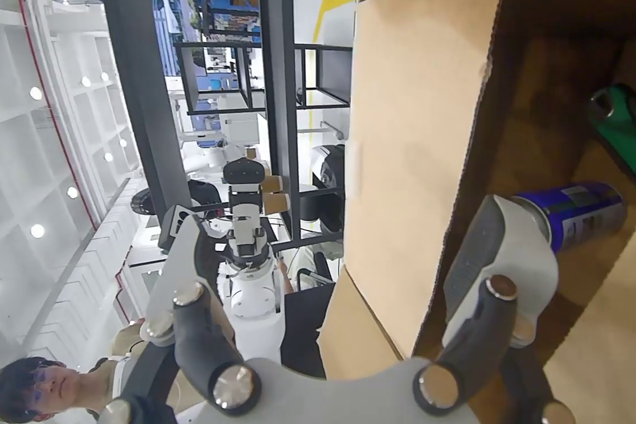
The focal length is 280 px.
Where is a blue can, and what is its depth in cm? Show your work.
Location: (582, 214)
Endpoints: (563, 187), (584, 241)
Apparent span = √((584 - 563)² + (241 - 187)²) = 58 px
Real span ≈ 3.2 cm
Distance = focal length × real span / apparent span = 280 × 3.2 / 58 = 15.4 cm
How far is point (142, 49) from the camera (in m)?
0.589
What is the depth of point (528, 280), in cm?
7.6
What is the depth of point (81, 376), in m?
0.719
